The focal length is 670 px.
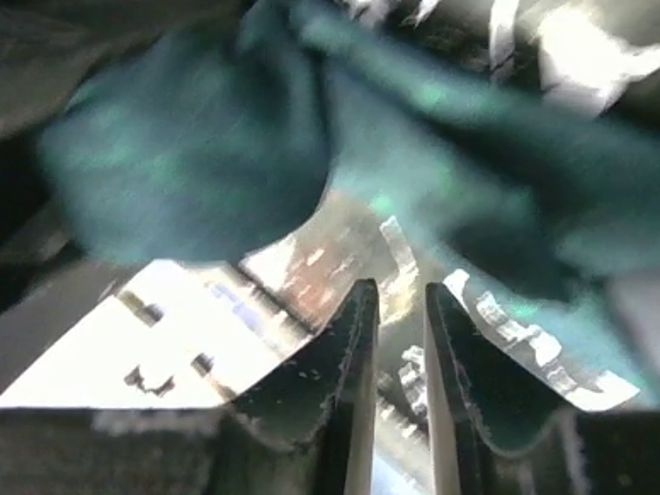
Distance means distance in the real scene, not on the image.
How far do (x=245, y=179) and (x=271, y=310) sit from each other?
0.262 m

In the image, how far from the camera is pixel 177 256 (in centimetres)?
15.8

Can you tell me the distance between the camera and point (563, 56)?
99 mm

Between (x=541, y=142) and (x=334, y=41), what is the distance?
0.163 ft

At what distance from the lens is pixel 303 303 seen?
33.8cm

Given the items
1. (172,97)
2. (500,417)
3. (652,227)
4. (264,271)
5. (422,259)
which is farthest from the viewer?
(264,271)

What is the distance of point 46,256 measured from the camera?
17.5cm

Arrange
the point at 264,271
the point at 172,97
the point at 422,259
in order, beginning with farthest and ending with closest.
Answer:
the point at 264,271 > the point at 422,259 > the point at 172,97

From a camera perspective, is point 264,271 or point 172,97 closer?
point 172,97

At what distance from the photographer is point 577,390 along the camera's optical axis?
0.181 m

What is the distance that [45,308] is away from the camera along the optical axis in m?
0.171

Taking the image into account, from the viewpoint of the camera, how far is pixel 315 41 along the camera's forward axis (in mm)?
140

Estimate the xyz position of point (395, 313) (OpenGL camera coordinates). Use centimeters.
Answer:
(2.4, -2.4, -24.7)

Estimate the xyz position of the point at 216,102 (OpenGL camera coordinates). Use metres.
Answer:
(-0.023, 0.030, -0.139)

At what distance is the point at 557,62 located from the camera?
102mm

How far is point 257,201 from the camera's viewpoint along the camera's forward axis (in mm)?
154

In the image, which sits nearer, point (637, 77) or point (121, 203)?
point (637, 77)

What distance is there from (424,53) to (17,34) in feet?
0.304

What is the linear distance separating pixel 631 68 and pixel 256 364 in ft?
1.781

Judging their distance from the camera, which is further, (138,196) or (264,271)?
(264,271)

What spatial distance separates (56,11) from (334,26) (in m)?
0.070

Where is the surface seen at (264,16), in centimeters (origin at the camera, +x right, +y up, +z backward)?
(-1.4, 4.9, -14.1)
